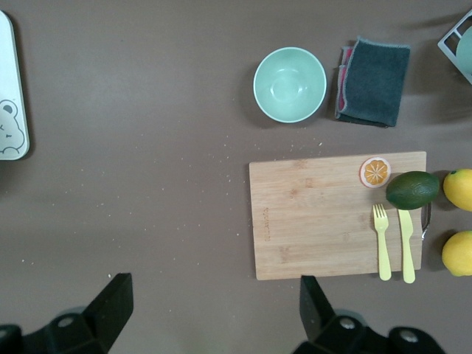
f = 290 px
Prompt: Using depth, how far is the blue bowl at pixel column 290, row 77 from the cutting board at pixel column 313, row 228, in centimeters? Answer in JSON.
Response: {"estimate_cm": 28.6}

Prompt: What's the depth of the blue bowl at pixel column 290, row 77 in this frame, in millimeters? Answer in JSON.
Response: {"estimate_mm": 499}

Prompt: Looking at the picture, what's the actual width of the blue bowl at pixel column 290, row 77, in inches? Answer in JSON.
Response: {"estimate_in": 4.7}

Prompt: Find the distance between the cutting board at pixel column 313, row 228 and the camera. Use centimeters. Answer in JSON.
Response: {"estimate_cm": 55.2}

